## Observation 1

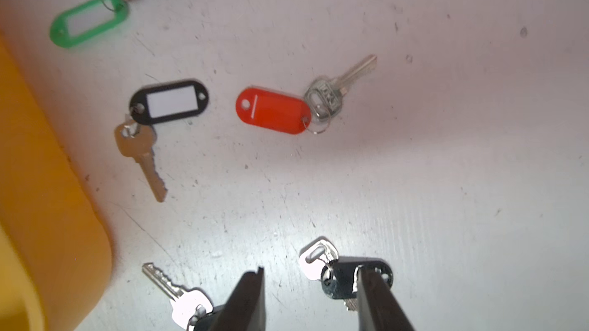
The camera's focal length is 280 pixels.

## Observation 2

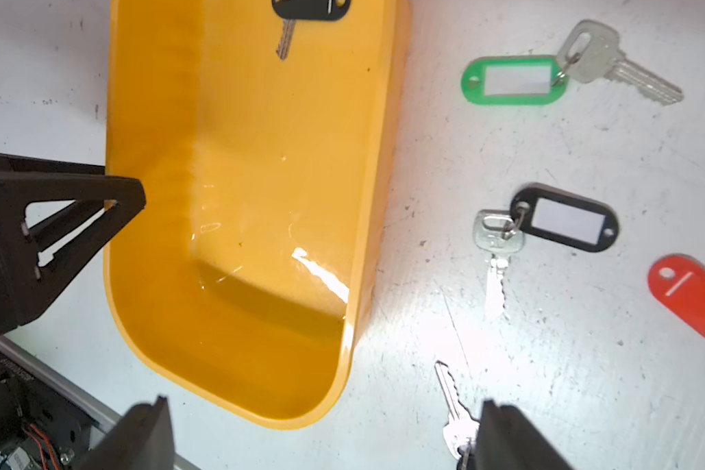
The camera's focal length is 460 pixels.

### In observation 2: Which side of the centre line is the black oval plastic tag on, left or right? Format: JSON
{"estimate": "right"}

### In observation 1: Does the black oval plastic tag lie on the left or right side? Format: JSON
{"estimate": "left"}

